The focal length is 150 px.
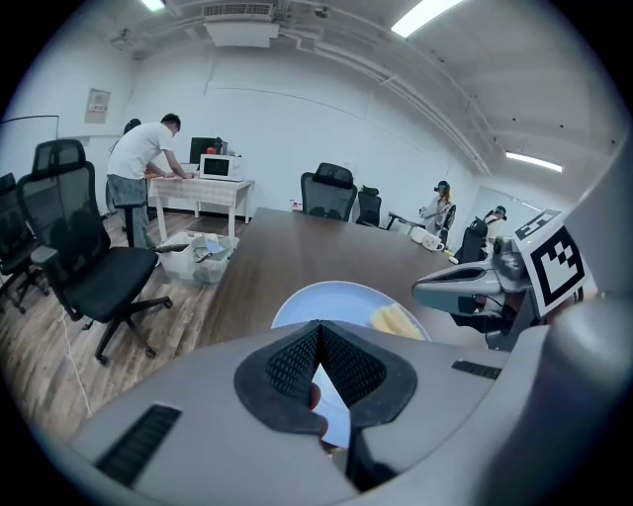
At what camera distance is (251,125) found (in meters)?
1.85

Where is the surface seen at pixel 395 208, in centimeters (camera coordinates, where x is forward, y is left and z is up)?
(295.9, -165.5, 88.8)

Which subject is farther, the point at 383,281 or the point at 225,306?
the point at 383,281

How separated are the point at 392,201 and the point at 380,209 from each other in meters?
0.34

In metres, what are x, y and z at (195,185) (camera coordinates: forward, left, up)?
(1.189, 1.237, 0.645)

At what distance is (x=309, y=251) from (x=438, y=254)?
2.895 ft

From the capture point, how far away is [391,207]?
293.1cm

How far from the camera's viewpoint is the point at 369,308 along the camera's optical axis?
27.2cm

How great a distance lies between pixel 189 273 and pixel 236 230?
46.90 inches

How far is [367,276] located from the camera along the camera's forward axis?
394 millimetres

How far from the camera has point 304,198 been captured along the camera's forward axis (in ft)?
4.12

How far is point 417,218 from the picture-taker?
3210mm

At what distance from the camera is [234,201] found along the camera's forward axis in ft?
4.59

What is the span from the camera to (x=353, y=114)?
2.06 metres

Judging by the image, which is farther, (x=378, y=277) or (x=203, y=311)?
(x=203, y=311)

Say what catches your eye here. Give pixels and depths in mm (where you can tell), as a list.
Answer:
- sponge (395, 318)
- plate (326, 299): 269 mm
- person (137, 173)

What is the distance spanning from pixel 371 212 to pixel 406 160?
1.53 metres

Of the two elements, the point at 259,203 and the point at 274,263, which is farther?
the point at 259,203
